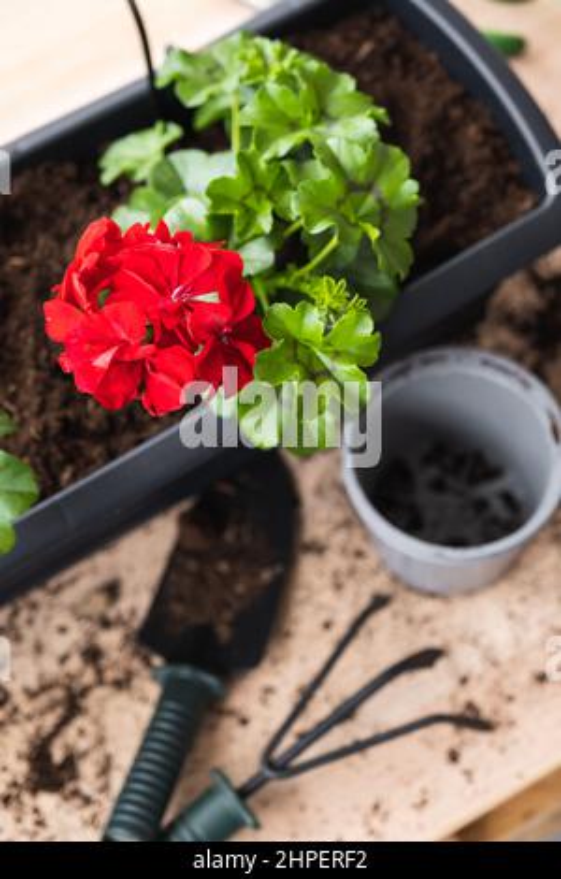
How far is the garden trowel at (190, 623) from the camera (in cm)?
83.5
